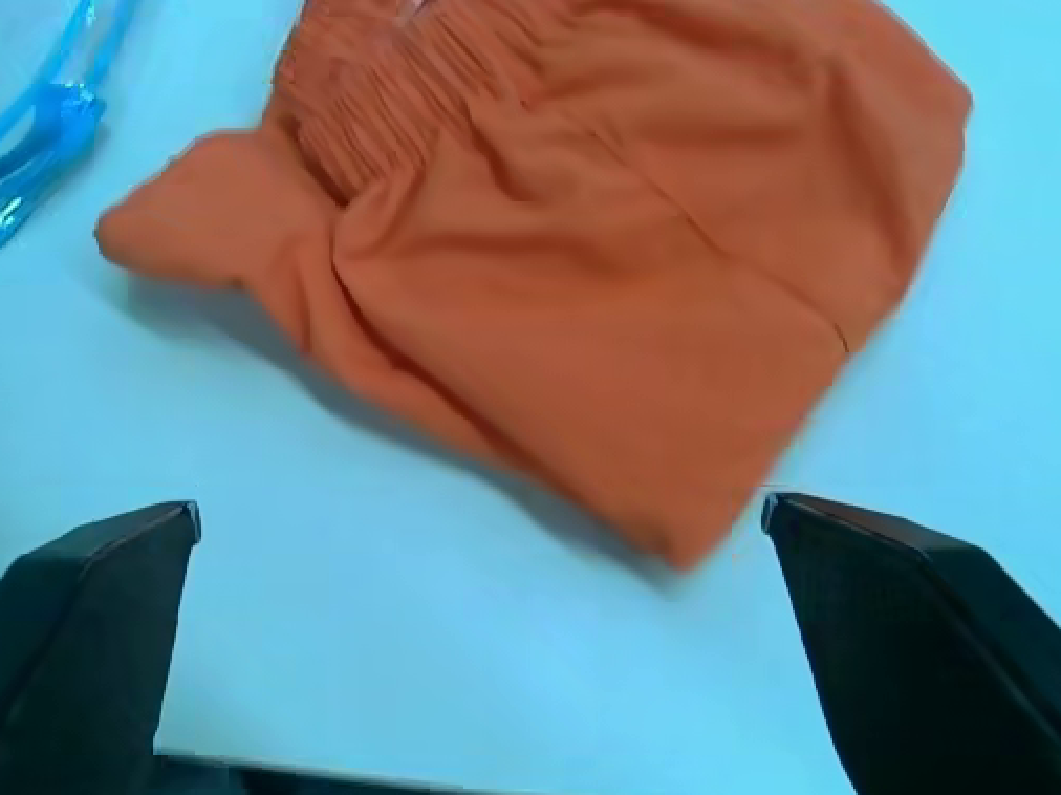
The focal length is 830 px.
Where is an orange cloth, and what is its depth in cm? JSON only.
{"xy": [586, 206], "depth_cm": 22.0}
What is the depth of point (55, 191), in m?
0.249
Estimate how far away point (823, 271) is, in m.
0.220
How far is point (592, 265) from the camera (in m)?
0.223
